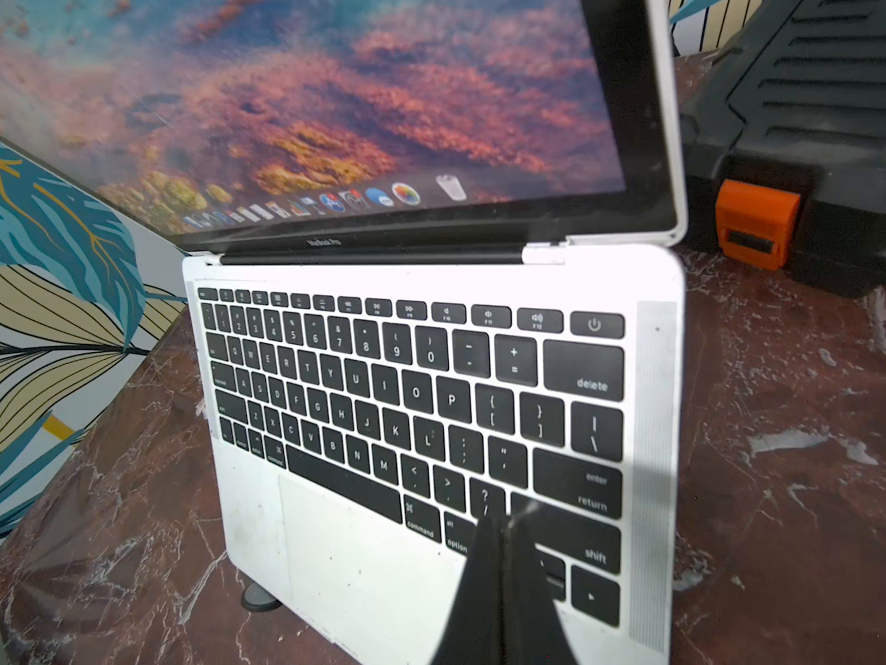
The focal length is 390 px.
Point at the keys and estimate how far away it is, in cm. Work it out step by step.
Pixel: (591, 548)
Edges: (529, 516), (620, 553)
Apparent size = √((620 − 529)² + (553 − 516)²) = 98 px
Actual size ≈ 3.3 cm
Depth = focal length × actual size / apparent size = 390 × 3.3 / 98 = 13.1 cm
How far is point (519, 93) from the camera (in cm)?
8.5
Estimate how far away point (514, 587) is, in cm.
7.0
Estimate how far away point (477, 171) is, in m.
0.110
